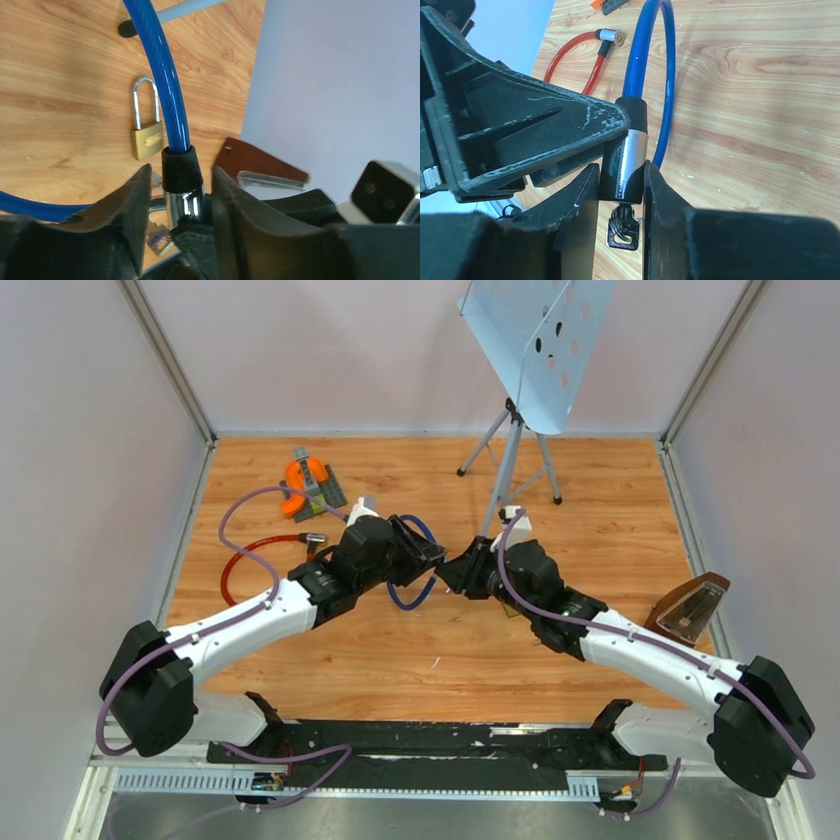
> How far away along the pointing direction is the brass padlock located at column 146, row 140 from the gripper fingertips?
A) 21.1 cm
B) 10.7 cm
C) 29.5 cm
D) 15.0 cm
D)
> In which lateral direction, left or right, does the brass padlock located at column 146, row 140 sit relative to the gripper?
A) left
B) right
A)
